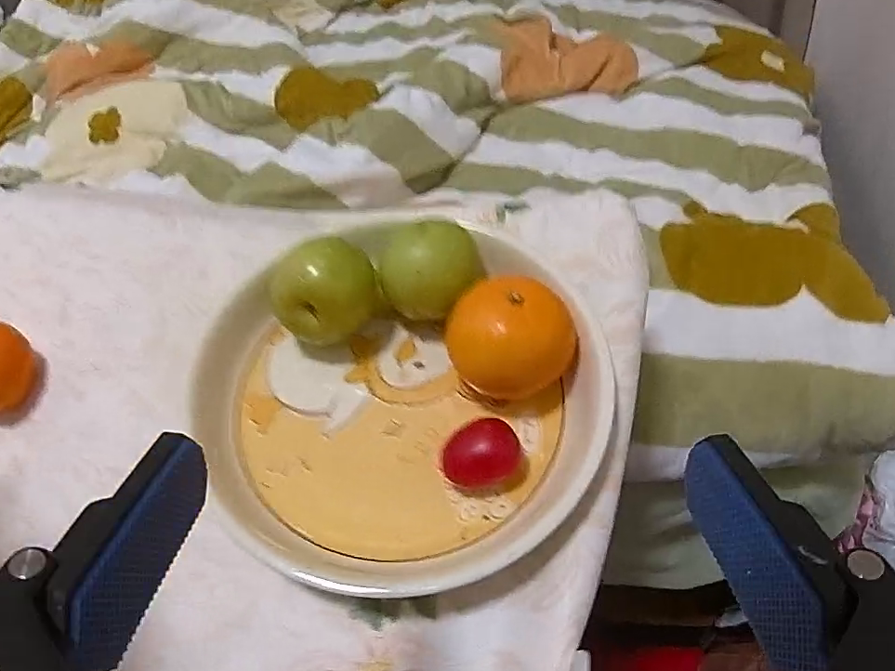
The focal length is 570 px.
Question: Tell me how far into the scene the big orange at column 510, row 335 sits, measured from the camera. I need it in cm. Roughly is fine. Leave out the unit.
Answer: 24

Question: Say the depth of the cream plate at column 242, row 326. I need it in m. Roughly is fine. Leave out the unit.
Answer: 0.29

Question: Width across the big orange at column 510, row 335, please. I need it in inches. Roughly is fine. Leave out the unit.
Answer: 2

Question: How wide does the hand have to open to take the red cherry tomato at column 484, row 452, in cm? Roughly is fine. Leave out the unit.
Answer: 3

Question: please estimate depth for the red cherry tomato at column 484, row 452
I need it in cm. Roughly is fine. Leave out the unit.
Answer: 23

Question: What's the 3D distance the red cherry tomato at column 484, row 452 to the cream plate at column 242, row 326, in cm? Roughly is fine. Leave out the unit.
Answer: 14

